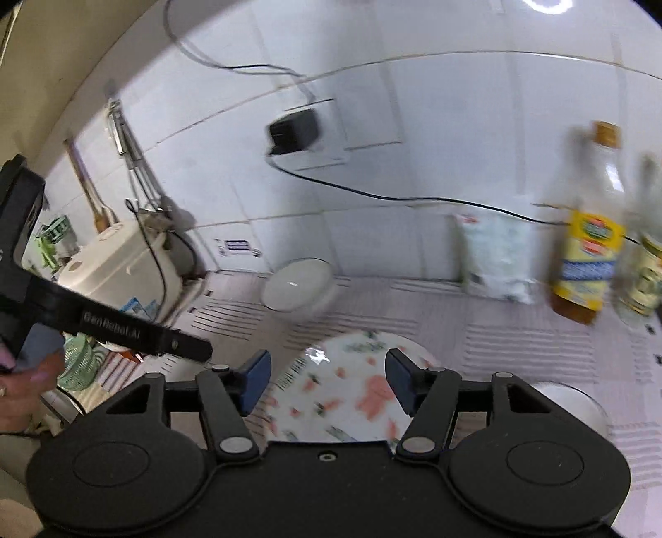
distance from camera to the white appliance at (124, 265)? 50 cm
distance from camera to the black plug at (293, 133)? 32 cm
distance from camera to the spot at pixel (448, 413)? 7 cm
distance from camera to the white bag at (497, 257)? 36 cm
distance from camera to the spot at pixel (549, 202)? 33 cm
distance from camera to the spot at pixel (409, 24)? 25 cm
